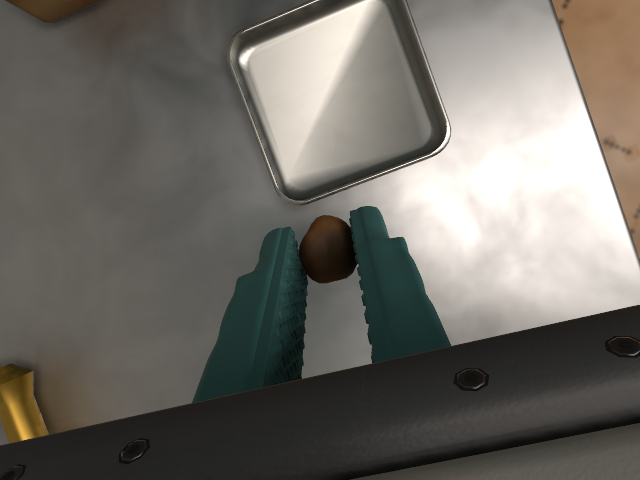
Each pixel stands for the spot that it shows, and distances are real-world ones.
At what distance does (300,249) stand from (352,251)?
0.064 feet

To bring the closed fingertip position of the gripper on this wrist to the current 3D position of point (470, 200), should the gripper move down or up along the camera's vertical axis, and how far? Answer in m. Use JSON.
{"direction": "up", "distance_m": 0.027}

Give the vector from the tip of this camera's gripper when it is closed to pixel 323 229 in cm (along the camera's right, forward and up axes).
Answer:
(-0.2, -1.1, 0.6)

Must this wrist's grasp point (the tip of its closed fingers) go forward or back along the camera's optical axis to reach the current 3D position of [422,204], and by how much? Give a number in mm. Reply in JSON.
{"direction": "forward", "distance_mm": 112}

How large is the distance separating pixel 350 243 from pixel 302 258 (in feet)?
0.062

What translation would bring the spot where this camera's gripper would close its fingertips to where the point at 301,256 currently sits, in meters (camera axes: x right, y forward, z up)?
(-0.010, -0.008, -0.004)

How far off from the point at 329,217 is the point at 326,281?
24 mm

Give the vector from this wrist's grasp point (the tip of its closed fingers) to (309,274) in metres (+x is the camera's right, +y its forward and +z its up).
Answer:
(-0.007, -0.007, -0.011)

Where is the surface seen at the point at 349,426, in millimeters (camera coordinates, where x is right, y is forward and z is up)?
(4, 64, -25)

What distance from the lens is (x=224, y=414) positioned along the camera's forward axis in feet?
0.240

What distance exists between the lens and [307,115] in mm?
296

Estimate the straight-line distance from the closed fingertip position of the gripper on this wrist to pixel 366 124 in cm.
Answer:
13.3

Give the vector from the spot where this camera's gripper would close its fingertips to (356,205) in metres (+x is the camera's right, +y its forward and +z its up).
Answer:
(0.020, 0.115, 0.024)

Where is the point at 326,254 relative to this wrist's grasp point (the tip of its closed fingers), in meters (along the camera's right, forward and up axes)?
(-0.001, -0.011, -0.003)

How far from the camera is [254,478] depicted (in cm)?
6.0

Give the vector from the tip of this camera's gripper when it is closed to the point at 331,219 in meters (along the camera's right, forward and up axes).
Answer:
(0.001, -0.010, 0.010)

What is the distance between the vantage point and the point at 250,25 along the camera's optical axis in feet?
0.976

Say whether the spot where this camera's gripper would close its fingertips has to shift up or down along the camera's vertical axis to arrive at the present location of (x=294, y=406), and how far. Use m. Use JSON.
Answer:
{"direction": "down", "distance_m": 0.022}

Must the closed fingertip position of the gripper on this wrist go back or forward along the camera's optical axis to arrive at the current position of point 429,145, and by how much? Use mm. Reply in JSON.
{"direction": "forward", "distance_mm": 105}

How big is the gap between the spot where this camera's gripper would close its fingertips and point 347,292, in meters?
0.125
